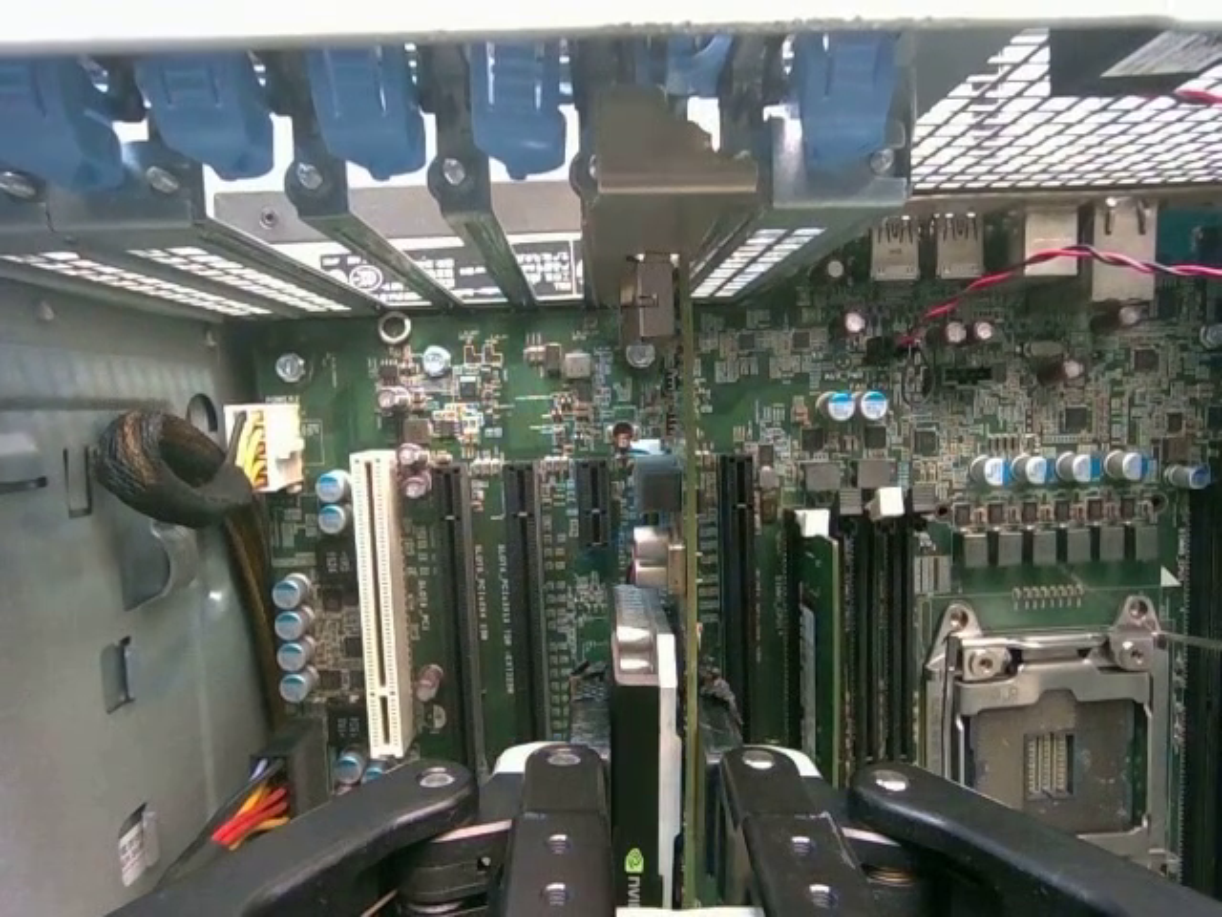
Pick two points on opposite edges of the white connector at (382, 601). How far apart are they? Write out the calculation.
Real size ≈ 8.5 cm
Opposite edges: (373, 452), (393, 755)
Size in pixels = √((393 − 373)² + (755 − 452)²) = 304 px
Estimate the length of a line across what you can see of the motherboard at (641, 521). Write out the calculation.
Real size ≈ 26.7 cm
Opposite edges: (303, 487), (1190, 578)
Size in pixels = √((1190 − 303)² + (578 − 487)²) = 892 px
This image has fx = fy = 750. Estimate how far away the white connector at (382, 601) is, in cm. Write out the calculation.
Distance from the camera = focal length × real size ÷ size in pixels = 750 × 8.5 ÷ 304 = 21.0 cm
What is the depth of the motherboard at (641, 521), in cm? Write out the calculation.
Distance from the camera = focal length × real size ÷ size in pixels = 750 × 26.7 ÷ 892 = 22.4 cm
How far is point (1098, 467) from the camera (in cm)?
21.9
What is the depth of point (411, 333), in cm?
21.4
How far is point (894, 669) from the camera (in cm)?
22.3
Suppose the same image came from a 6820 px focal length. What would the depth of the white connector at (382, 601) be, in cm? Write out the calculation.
Distance from the camera = focal length × real size ÷ size in pixels = 6820 × 8.5 ÷ 304 = 190.7 cm
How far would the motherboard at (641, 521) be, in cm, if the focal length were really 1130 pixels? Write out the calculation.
Distance from the camera = focal length × real size ÷ size in pixels = 1130 × 26.7 ÷ 892 = 33.8 cm
